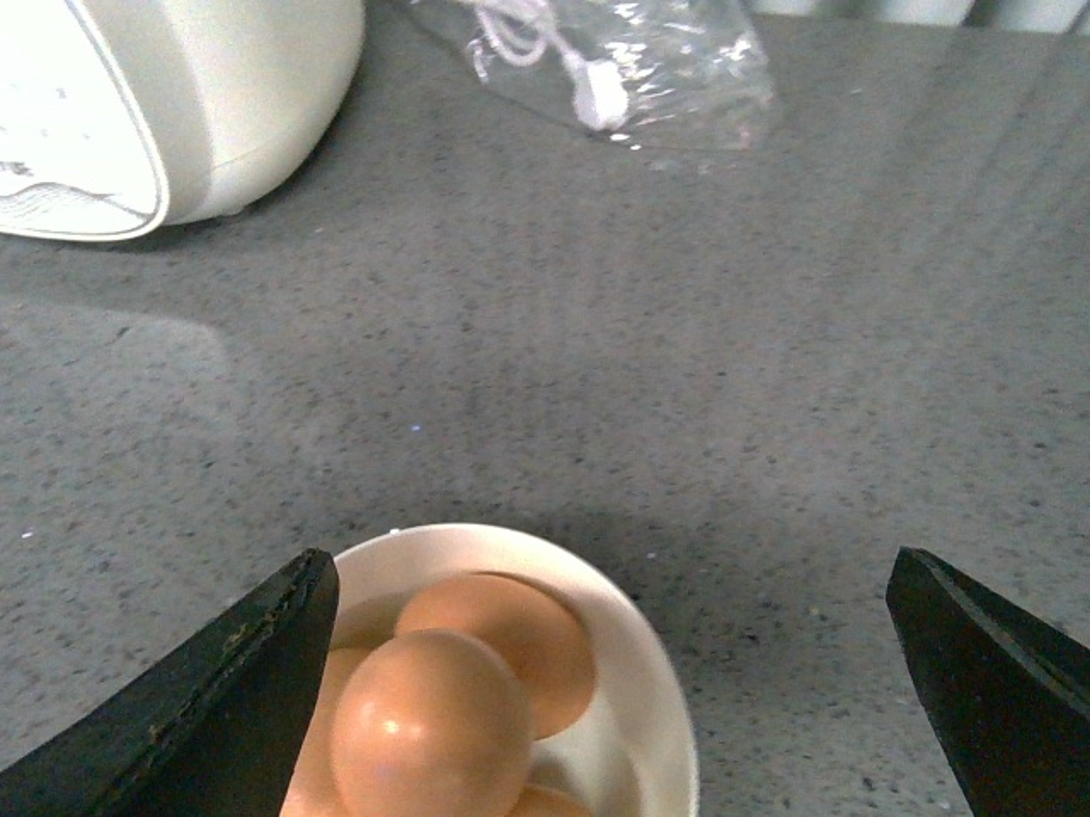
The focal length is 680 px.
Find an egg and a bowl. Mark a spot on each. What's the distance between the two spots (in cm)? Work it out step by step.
Egg: at (433, 724), depth ~ 12.8 cm
Bowl: at (625, 758), depth ~ 17.9 cm
Difference across the image ~ 5.3 cm
Depth difference = 17.9 - 12.8 = 5.1 cm
Distance = sqrt(difference across the image**2 + depth difference**2) = sqrt(5.3**2 + 5.1**2) = 7.4 cm
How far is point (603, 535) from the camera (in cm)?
23.7
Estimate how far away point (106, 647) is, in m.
0.214
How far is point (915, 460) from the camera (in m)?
0.255
